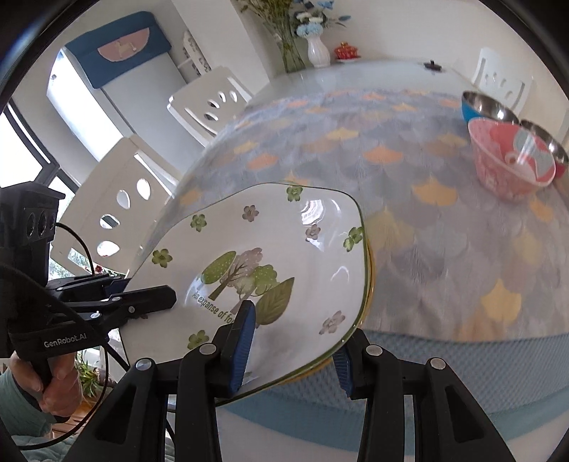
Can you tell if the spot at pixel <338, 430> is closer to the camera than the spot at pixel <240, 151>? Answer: yes
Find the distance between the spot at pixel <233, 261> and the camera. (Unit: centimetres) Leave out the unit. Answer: 17.1
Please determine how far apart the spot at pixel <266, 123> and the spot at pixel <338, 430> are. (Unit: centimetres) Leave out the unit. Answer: 54.0
